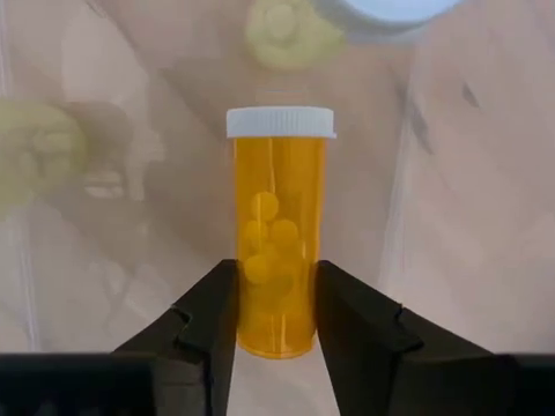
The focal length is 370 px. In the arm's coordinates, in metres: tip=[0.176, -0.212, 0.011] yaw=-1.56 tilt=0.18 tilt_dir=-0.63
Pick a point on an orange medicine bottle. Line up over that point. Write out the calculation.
Orange medicine bottle: pixel (278, 232)
Where the gripper would land: (279, 272)
Offset right in the picture ~ -0.004 m
Offset up in the picture ~ 0.016 m
Picture right, in the arm's axes = (cos(yaw), sin(yaw)) = (cos(-1.56), sin(-1.56)) = (0.011, -1.000)
Picture up, in the arm's axes = (-sin(yaw), cos(yaw)) = (1.000, 0.011)
Move = offset right * picture right + offset up * picture up = -0.004 * (0.011, -1.000) + 0.016 * (1.000, 0.011) = (0.016, 0.004) m
Goal = tip + move = (0.176, -0.212) + (0.016, 0.004) = (0.192, -0.208) m
Length of the move = sqrt(0.016**2 + 0.004**2) = 0.016 m
Already lined up (within 0.02 m)? 0.016 < 0.02, so yes
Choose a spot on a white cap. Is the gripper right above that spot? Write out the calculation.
White cap: pixel (280, 120)
Where the gripper would land: (279, 272)
Offset right in the picture ~ -0.004 m
Offset up in the picture ~ 0.043 m
Picture right, in the arm's axes = (cos(yaw), sin(yaw)) = (cos(-1.56), sin(-1.56)) = (0.011, -1.000)
Picture up, in the arm's axes = (-sin(yaw), cos(yaw)) = (1.000, 0.011)
Move = offset right * picture right + offset up * picture up = -0.004 * (0.011, -1.000) + 0.043 * (1.000, 0.011) = (0.043, 0.004) m
Goal = tip + move = (0.176, -0.212) + (0.043, 0.004) = (0.219, -0.208) m
Length of the move = sqrt(0.043**2 + 0.004**2) = 0.043 m
Lined up (within 0.02 m)? 0.043 >= 0.02, so no
